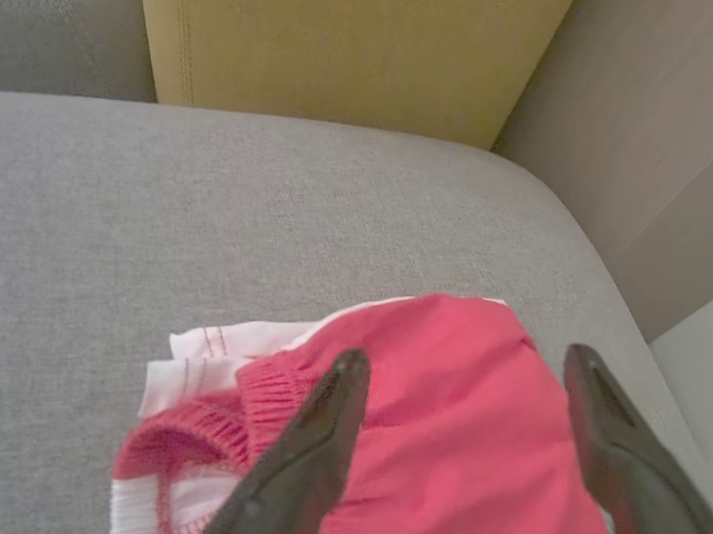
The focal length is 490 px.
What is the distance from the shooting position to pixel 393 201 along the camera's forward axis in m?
0.301

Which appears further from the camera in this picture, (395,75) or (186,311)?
(395,75)

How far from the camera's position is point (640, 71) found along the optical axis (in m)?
0.366

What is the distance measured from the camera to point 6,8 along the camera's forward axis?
0.396 meters

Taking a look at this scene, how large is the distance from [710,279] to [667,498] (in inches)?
21.12

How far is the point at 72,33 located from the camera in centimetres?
42.0

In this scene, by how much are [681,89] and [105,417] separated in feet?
1.306

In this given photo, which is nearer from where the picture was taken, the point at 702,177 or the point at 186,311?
the point at 186,311

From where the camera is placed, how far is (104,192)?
0.835ft

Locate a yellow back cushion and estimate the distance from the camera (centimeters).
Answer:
(358, 14), 35.5 centimeters

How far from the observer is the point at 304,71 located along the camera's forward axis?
0.387m

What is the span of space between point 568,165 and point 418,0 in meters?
0.198

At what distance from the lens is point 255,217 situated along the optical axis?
0.871 ft

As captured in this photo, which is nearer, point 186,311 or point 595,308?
point 186,311

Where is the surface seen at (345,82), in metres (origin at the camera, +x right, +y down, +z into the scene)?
(-0.006, -0.139, 0.396)

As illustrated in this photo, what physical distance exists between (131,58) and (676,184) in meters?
0.439

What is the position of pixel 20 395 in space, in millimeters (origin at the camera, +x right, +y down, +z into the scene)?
(-114, 45, 187)

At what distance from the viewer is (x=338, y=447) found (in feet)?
0.282
